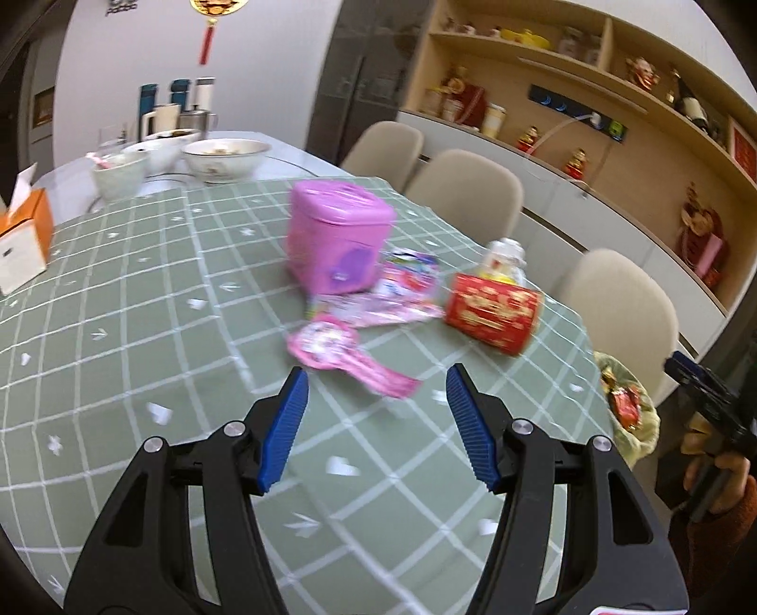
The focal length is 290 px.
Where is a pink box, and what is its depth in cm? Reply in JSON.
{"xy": [340, 225], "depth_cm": 21.2}
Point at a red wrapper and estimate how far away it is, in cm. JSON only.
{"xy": [495, 312], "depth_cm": 24.3}
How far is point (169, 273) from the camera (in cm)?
23.6
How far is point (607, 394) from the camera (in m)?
0.38
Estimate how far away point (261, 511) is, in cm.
11.9
